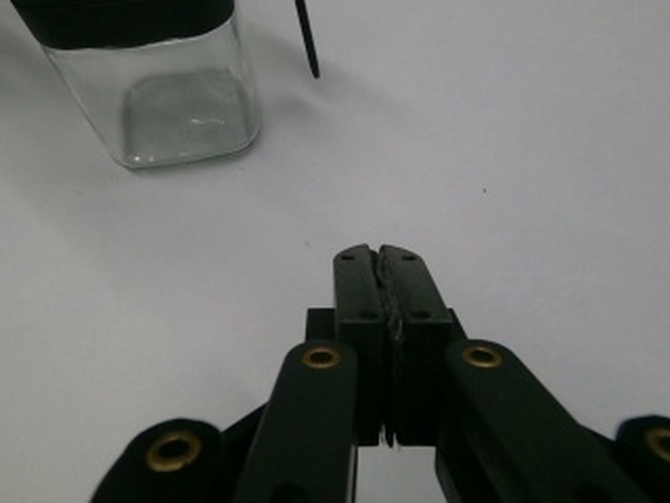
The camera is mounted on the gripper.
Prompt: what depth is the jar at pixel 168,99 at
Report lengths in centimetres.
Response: ~18.3 cm

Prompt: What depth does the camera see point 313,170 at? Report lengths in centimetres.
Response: ~21.7 cm

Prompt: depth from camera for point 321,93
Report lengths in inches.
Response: ~9.6 in

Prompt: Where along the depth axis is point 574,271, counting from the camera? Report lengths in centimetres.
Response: ~19.0 cm

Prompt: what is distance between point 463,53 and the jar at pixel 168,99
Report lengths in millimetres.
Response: ~170 mm

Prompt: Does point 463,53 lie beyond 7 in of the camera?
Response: yes

